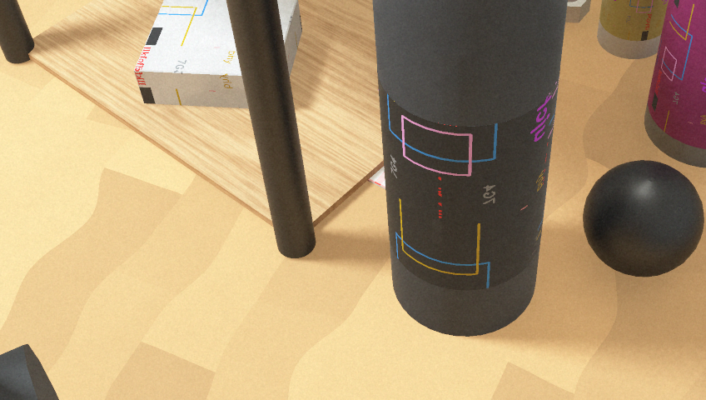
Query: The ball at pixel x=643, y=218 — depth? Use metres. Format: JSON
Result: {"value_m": 0.478}
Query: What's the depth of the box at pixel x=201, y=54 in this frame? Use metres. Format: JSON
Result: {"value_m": 0.608}
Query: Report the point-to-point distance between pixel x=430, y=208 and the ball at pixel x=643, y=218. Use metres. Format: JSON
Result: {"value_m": 0.115}
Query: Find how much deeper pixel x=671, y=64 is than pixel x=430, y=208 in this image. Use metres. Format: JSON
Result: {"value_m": 0.100}
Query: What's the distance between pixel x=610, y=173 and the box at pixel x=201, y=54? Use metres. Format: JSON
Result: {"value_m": 0.259}
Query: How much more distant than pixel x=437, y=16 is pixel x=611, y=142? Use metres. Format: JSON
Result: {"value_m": 0.224}
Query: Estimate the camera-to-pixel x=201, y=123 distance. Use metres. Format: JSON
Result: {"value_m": 0.609}
